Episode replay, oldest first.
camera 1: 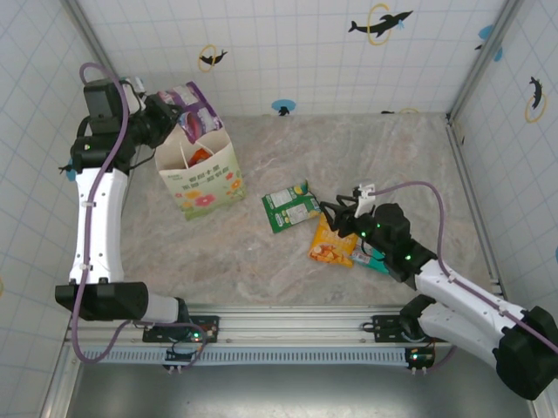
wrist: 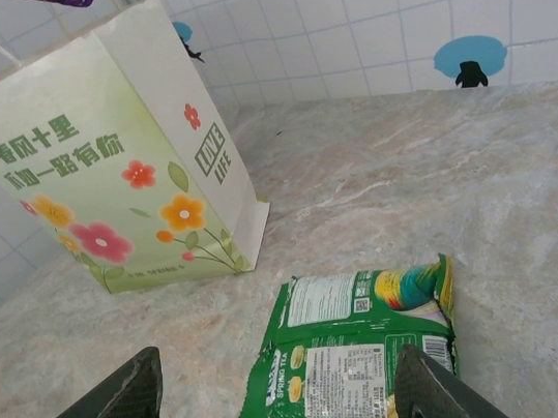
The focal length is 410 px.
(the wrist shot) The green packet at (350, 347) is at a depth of 11.3 inches.
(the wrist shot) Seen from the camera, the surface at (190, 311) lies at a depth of 16.8 inches.
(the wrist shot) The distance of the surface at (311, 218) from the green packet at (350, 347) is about 7.7 inches.
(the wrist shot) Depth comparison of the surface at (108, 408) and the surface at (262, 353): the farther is the surface at (262, 353).
